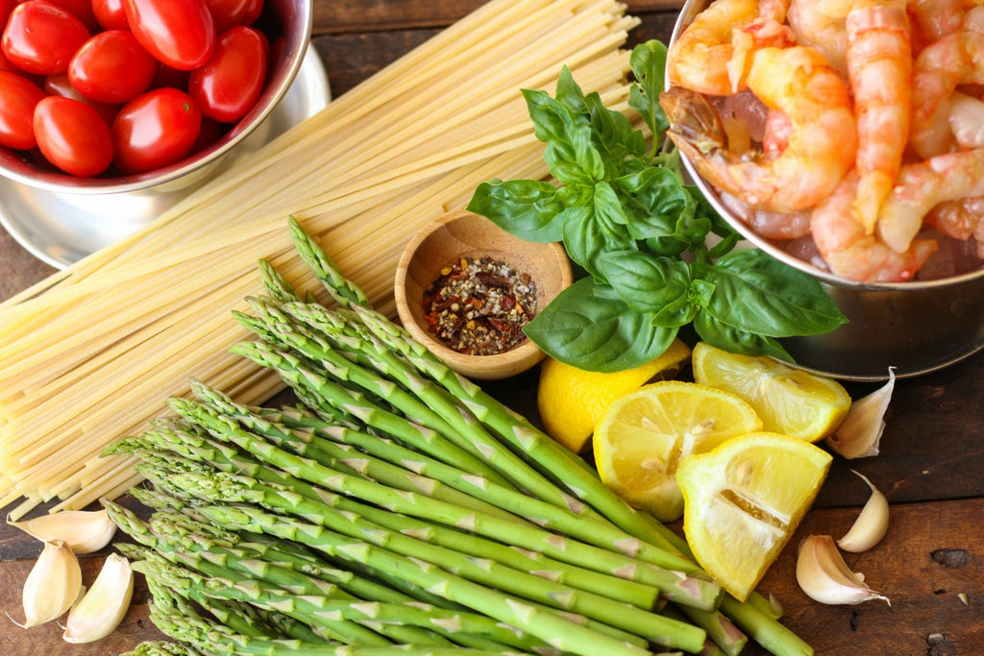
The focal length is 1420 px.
How long is the basil sprig in millimetres? A rough figure will do. Say it as you would aloud. Answer: One hundred thirty-five millimetres.
How wide does the lemon wedge at pixel (664, 440) measure in millimetres? A rough figure will do. Say it as you would aloud. Answer: Fifty-eight millimetres.
30 millimetres wide hole, the small wooden bowl at pixel (475, 246) pass or not Answer: No.
What's the grasp width for the lemon slice at pixel (748, 502) in millimetres? A rough figure will do. Say it as you would aloud. Answer: Forty-seven millimetres.
how far between the lemon wedge at pixel (664, 440) and the basil sprig at pixel (643, 238)
Give it in millimetres. A rough figure will do. Say it as you would aloud. Answer: Seventy-seven millimetres.
